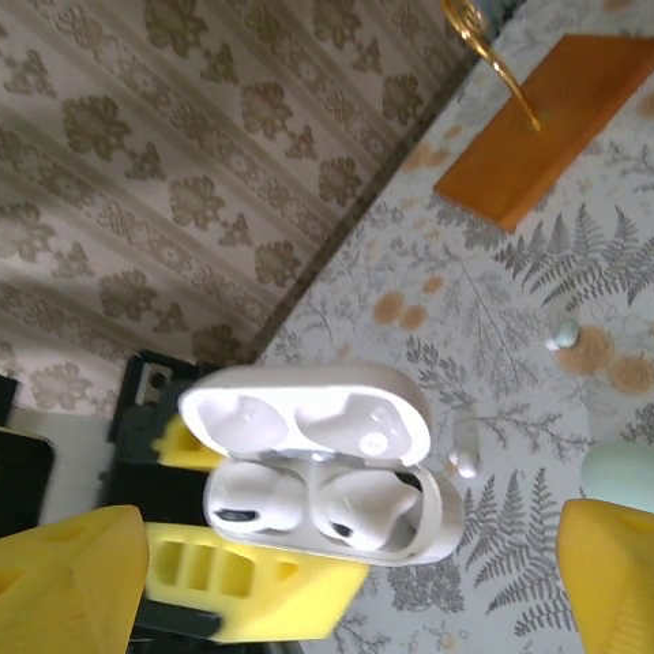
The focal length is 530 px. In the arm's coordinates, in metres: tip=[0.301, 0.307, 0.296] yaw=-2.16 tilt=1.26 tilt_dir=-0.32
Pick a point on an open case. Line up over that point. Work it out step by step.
Open case: pixel (315, 523)
Spot straight below the gripper: (393, 546)
Gap right in the image ≈ -0.019 m
Gap up in the image ≈ 0.008 m
Image right, in the arm's axes = (cos(yaw), sin(yaw)) = (cos(-2.16), sin(-2.16)) = (-0.556, -0.831)
Image up, in the arm's axes = (-sin(yaw), cos(yaw)) = (0.831, -0.556)
Move = gap right × image right + gap up × image up = -0.019 × (-0.556, -0.831) + 0.008 × (0.831, -0.556) = (0.017, 0.011) m
Goal = tip + move = (0.301, 0.307) + (0.017, 0.011) = (0.318, 0.318) m
Length of the move = √(0.017² + 0.011²) = 0.02025 m
Lined up already (within 0.02 m)? 0.02025 ≥ 0.02, so no
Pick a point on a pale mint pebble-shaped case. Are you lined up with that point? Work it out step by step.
Pale mint pebble-shaped case: pixel (638, 477)
Spot straight below the gripper: (393, 546)
Gap right in the image ≈ 0.006 m
Gap up in the image ≈ 0.097 m
Image right, in the arm's axes = (cos(yaw), sin(yaw)) = (cos(-2.16), sin(-2.16)) = (-0.556, -0.831)
Image up, in the arm's axes = (-sin(yaw), cos(yaw)) = (0.831, -0.556)
Move = gap right × image right + gap up × image up = 0.006 × (-0.556, -0.831) + 0.097 × (0.831, -0.556) = (0.077, -0.059) m
Goal = tip + move = (0.301, 0.307) + (0.077, -0.059) = (0.378, 0.248) m
Length of the move = √(0.077² + (-0.059)²) = 0.097 m
Lined up (within 0.02 m)? 0.097 ≥ 0.02, so no
